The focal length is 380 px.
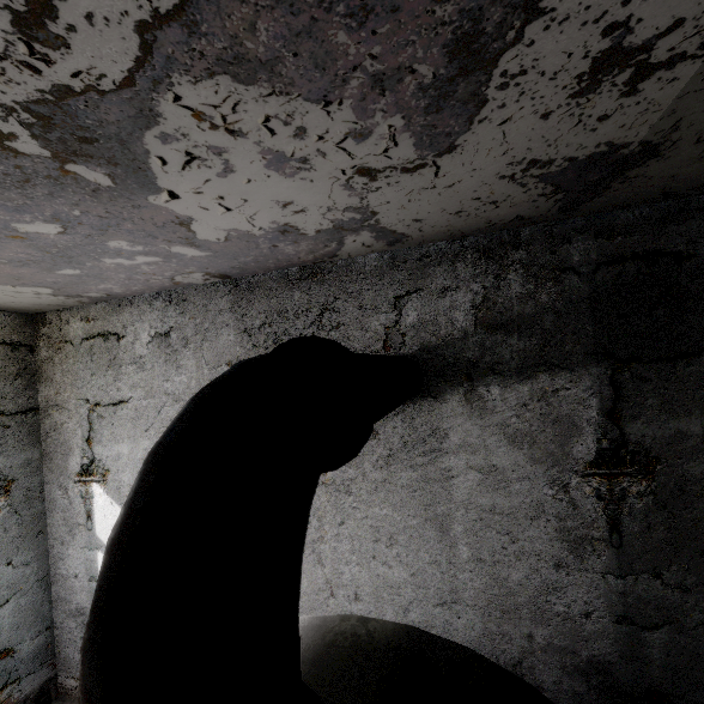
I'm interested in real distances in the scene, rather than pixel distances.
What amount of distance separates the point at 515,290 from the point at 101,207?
14.6 feet

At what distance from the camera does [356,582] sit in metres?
5.28

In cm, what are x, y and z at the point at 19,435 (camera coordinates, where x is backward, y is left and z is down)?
(-670, 576, 145)

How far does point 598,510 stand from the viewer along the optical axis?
14.6ft

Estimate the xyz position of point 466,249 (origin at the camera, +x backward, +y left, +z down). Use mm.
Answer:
(-4957, -1481, -1317)

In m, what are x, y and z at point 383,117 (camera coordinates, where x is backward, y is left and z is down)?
(-2.47, -0.20, -1.49)

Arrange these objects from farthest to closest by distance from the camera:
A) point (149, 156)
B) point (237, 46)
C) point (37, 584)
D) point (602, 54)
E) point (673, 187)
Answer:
point (37, 584) → point (673, 187) → point (149, 156) → point (602, 54) → point (237, 46)

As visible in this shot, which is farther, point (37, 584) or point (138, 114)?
point (37, 584)

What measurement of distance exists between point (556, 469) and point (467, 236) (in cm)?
310

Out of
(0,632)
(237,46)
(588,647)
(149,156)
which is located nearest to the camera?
(237,46)

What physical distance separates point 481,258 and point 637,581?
13.8 feet

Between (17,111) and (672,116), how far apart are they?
164 inches

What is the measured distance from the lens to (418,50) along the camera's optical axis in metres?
1.97

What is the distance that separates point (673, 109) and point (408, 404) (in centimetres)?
373

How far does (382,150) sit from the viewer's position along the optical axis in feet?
9.28

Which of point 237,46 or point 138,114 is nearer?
point 237,46

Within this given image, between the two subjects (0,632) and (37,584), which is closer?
(0,632)

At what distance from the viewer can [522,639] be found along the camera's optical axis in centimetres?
466

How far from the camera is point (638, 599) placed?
14.2 feet

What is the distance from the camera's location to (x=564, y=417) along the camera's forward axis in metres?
4.58

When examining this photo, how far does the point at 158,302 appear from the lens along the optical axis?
6.33m

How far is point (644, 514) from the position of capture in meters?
4.32

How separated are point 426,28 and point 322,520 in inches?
212
